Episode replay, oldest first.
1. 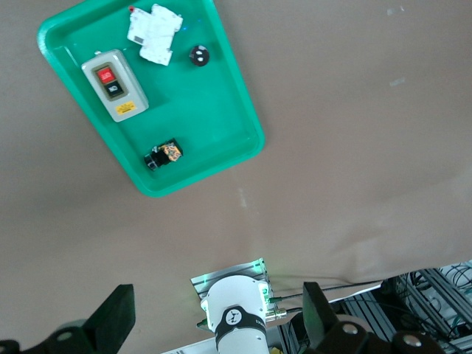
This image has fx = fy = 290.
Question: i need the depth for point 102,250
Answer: 25.3 inches

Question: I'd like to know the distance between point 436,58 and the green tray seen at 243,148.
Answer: 16.0 inches

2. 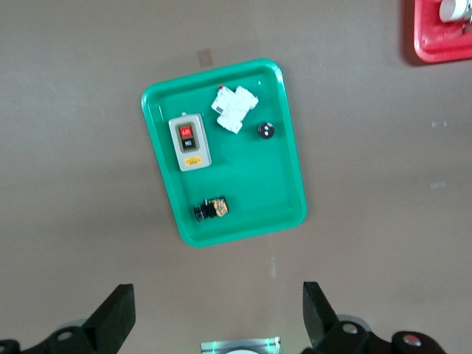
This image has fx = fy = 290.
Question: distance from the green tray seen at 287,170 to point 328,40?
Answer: 9.9 inches

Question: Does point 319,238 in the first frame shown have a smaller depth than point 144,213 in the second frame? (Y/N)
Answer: N

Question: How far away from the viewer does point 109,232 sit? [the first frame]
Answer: 24.5 inches

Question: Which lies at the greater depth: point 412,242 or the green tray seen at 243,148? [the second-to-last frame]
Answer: Point 412,242

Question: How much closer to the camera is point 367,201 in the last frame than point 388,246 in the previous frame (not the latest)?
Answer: 7.2 inches

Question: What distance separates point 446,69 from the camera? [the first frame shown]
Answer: 21.9 inches

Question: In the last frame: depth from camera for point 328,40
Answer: 20.5 inches

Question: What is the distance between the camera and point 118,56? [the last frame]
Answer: 20.6 inches

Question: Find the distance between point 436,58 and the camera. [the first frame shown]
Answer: 21.4 inches

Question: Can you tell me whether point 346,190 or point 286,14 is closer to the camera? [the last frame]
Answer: Point 286,14

